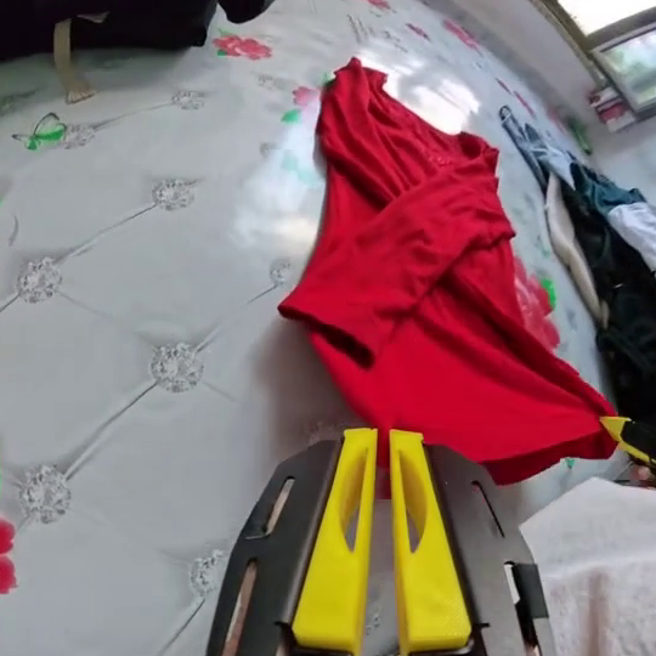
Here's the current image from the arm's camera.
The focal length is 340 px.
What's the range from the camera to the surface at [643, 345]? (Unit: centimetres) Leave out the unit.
59.6
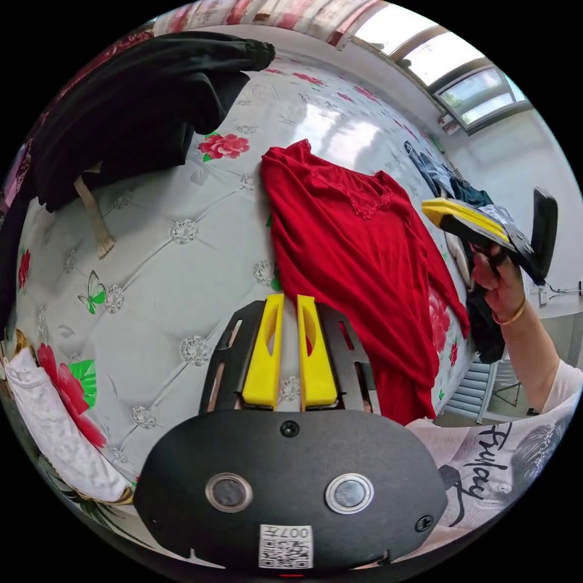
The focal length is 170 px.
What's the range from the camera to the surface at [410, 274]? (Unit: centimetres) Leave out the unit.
31.9
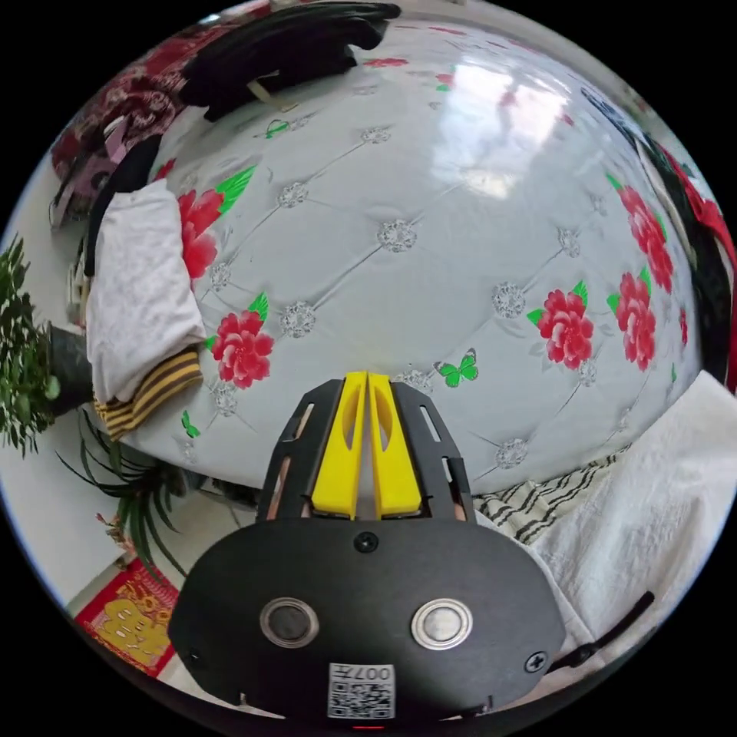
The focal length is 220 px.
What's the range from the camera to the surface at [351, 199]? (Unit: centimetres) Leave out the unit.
18.4
